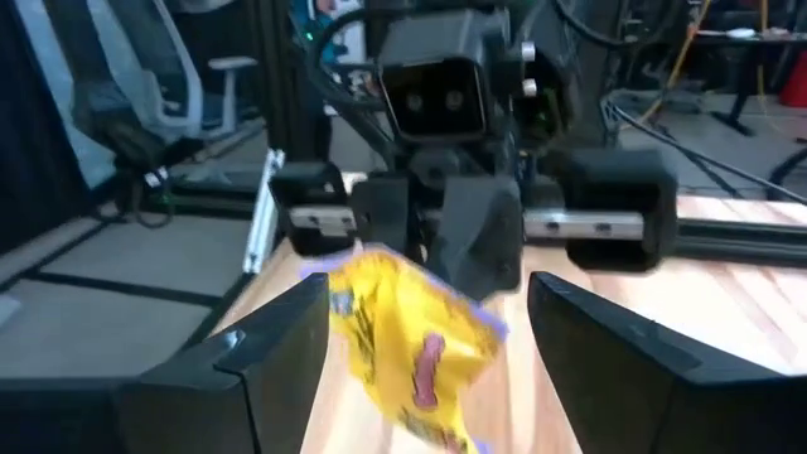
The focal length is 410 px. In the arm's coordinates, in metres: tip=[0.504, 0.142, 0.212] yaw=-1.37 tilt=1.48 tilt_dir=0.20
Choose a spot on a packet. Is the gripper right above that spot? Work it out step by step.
Packet: pixel (410, 347)
Going straight down, the gripper lands at: (440, 330)
Error right in the picture ≈ -0.008 m
Error up in the picture ≈ 0.001 m
Picture right, in the arm's axes = (cos(yaw), sin(yaw)) = (cos(-1.37), sin(-1.37)) = (0.199, -0.980)
Picture up, in the arm's axes = (-sin(yaw), cos(yaw)) = (0.980, 0.199)
Move = error right * picture right + error up * picture up = -0.008 * (0.199, -0.980) + 0.001 * (0.980, 0.199) = (-0.001, 0.008) m
Target = tip + move = (0.504, 0.142) + (-0.001, 0.008) = (0.503, 0.150) m
Distance to move = sqrt((-0.001)^2 + 0.008^2) = 0.008 m
Lined up (within 0.02 m)? 0.008 < 0.02, so yes
